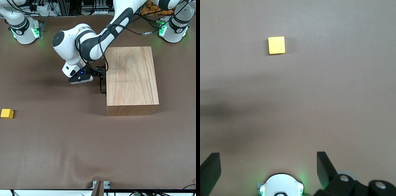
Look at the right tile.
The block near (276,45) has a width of 5.2 centimetres.
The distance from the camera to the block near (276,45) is 51.8 centimetres.
